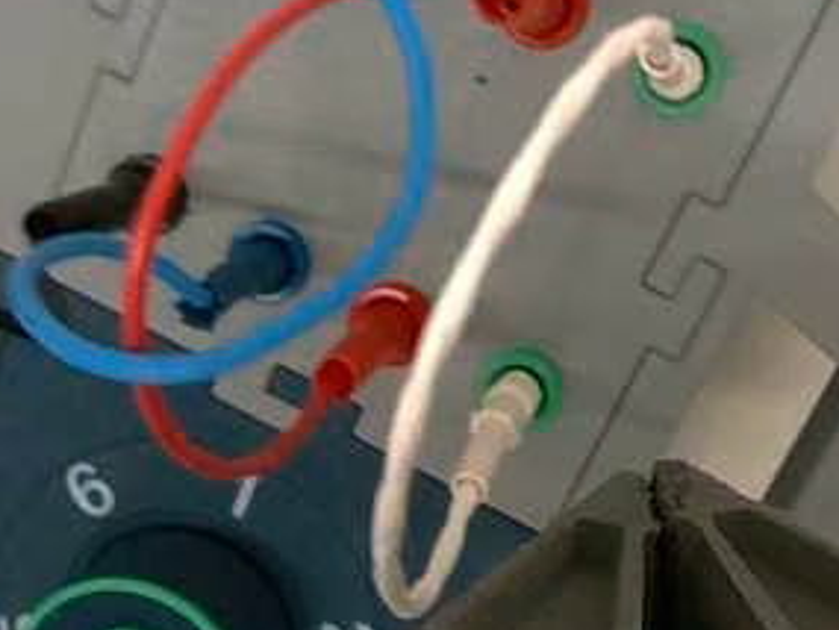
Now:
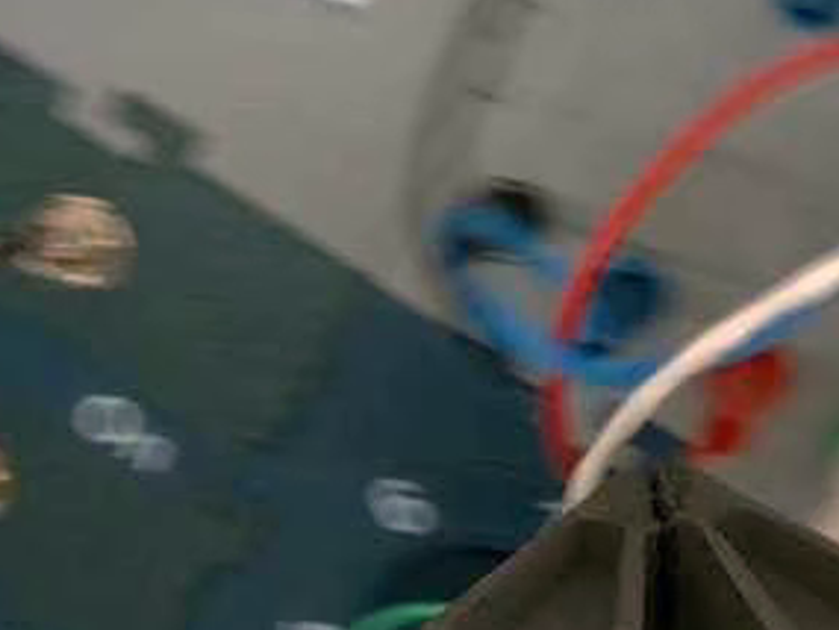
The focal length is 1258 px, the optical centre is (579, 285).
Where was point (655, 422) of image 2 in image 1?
[311, 381]
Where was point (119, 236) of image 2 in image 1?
out of view
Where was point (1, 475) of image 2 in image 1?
out of view
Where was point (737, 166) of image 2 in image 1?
[359, 122]
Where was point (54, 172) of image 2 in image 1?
out of view
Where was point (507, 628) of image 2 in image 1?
on the gripper
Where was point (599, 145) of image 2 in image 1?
[226, 114]
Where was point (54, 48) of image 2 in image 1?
out of view
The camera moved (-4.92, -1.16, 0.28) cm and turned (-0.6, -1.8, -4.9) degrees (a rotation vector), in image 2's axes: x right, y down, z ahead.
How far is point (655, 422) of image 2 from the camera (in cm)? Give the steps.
Match in image 1: (311, 381)
Lens distortion: small
Corrected for the turn = (311, 381) rotated by (0.6, 1.8, 4.9) degrees = (346, 346)
Disparity in x = 346 − 655 = -309 px
Pixels from centre = 346 − 579 = -233 px
Depth = (focal length × move right − pixels from centre × move ahead) ÷ disparity = (1258 × (-4.92) − (-233) × 0.28) ÷ (-309) = (-6189.36 − (-65.24)) ÷ (-309) = -6124.12 ÷ (-309) = 19.8 cm
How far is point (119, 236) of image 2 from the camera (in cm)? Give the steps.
Match in image 1: out of view, so can't triangulate
Estimated depth ≈ 21.4 cm
